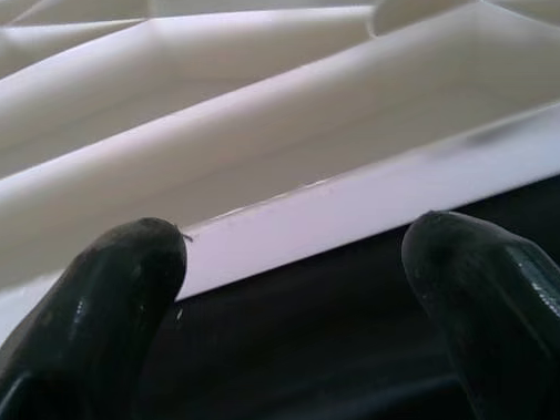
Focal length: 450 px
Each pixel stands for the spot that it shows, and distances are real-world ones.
How much distance lies between the point at 92,395 and the point at 479,360, point to point? Reply in plain English.

A string stretched from the point at 92,395 to the point at 479,360 would measure 5.9 cm.

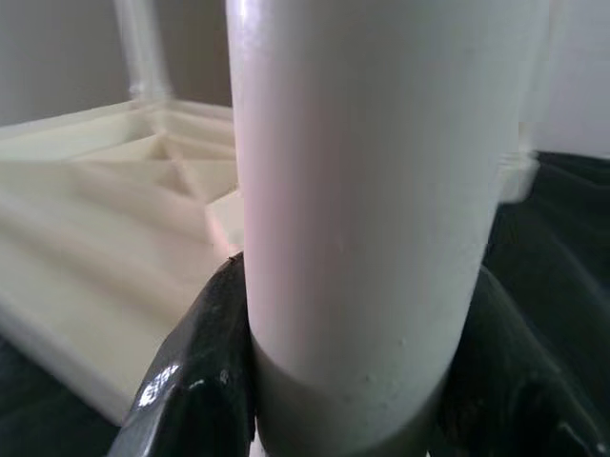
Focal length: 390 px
How much distance lies between the point at 425,419 and the point at 231,294, point to point? Reply in plain English.

A string stretched from the point at 425,419 to the point at 231,294 would measure 3.9 cm.

